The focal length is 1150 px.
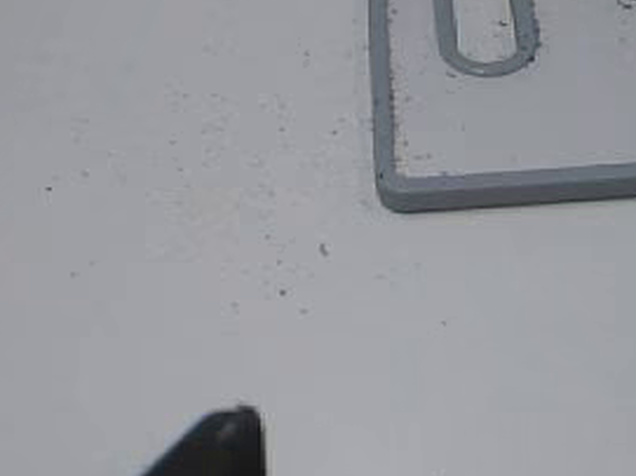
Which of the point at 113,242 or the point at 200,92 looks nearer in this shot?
the point at 113,242

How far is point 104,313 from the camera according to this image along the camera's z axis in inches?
16.53

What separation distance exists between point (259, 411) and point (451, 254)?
3.43 inches

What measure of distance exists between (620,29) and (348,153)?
4.91 inches

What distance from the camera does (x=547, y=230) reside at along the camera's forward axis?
41.0 centimetres

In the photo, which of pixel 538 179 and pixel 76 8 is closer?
pixel 538 179

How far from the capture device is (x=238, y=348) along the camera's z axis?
40.2 cm

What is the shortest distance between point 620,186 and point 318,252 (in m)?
0.114

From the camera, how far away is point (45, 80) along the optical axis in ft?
1.618

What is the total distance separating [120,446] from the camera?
0.387 m

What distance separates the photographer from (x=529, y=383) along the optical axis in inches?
14.80

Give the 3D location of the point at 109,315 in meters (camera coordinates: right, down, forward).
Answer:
(-0.072, 0.027, 0.419)

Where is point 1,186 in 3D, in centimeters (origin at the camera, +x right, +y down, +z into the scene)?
(-12.0, -2.0, 46.2)

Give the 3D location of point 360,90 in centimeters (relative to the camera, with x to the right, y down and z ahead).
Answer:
(1.7, -6.0, 46.5)

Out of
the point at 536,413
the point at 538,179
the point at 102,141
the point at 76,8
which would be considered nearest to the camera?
the point at 536,413

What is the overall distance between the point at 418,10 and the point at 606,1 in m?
0.079

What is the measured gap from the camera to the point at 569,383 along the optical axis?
0.373 meters

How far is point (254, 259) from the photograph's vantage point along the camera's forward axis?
1.390 ft

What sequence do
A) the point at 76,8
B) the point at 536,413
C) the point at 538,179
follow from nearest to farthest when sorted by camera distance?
the point at 536,413, the point at 538,179, the point at 76,8

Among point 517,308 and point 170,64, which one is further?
point 170,64

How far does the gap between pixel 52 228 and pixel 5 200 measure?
2.5cm

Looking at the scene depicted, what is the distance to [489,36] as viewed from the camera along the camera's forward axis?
469 millimetres

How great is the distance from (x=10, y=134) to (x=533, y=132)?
0.681 feet
